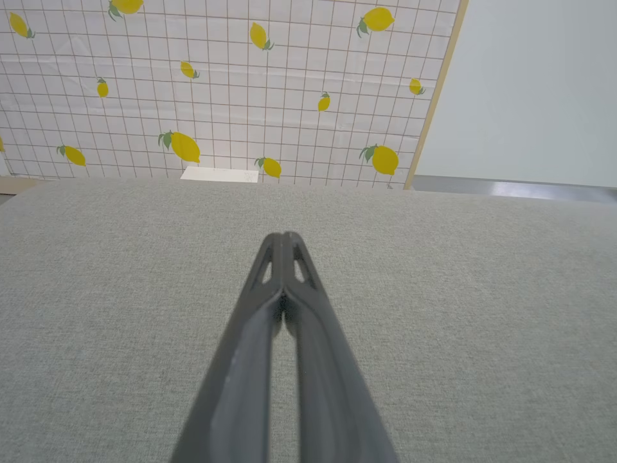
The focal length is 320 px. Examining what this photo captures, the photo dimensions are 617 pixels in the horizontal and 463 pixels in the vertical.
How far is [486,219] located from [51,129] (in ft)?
3.503

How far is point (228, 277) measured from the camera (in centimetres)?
26.4

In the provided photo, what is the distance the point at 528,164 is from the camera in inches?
47.17

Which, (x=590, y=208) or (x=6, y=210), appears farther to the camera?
(x=590, y=208)

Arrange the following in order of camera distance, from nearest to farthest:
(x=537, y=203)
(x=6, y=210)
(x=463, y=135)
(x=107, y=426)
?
(x=107, y=426)
(x=6, y=210)
(x=537, y=203)
(x=463, y=135)

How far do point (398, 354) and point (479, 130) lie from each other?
43.27 inches

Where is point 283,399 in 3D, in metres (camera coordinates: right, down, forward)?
(-0.016, 0.102, 0.192)

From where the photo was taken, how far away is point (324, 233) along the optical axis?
0.334 m

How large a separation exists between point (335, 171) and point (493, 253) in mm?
654

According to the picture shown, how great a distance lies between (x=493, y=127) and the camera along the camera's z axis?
1.101 metres

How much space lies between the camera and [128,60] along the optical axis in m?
0.717

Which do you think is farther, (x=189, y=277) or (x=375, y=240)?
(x=375, y=240)

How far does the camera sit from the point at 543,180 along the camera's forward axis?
1.248 meters

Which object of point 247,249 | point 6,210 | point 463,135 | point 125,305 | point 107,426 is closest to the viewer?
point 107,426

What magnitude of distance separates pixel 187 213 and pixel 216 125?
0.585 m

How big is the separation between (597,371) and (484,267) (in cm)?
11.0

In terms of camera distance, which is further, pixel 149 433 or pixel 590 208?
pixel 590 208

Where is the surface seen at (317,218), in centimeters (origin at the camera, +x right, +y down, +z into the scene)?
(1.0, -1.6, 35.9)

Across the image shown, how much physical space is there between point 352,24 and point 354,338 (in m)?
0.758

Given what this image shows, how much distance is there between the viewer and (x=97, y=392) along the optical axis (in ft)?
0.585

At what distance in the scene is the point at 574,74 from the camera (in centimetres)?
102.0

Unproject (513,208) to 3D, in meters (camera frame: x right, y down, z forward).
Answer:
(0.275, -0.032, 0.449)

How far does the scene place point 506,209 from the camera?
442 millimetres
